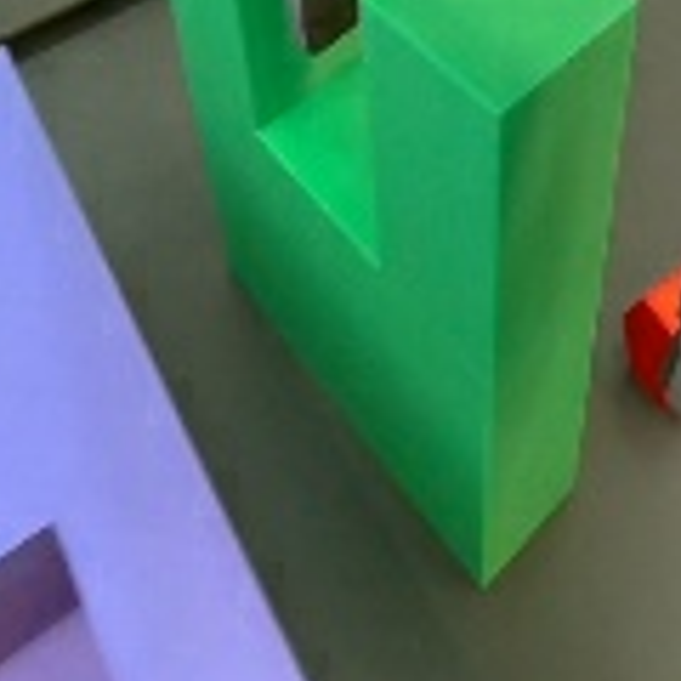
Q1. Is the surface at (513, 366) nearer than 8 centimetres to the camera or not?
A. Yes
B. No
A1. B

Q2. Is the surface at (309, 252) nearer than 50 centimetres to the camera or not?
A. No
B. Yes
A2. B

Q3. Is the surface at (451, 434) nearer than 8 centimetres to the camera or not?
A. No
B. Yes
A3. A

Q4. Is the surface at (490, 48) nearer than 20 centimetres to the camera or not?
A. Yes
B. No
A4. A

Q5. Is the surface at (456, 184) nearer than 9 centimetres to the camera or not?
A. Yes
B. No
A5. B

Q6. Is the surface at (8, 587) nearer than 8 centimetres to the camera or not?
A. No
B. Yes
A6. A

